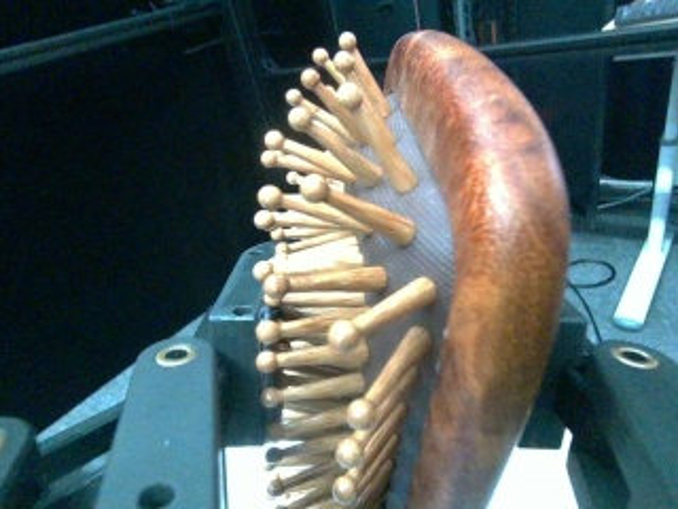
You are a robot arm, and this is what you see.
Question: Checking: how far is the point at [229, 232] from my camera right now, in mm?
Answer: The point at [229, 232] sits about 1407 millimeters away.

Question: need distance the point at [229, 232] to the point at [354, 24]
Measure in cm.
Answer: roughly 70.7 centimeters

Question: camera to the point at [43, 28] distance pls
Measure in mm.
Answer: Roughly 914 millimeters from the viewpoint.

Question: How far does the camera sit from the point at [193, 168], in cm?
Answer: 125.4 centimeters or so.

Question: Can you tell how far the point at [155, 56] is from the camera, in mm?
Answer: The depth is 1095 millimeters.

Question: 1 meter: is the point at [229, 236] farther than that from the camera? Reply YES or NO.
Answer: YES.

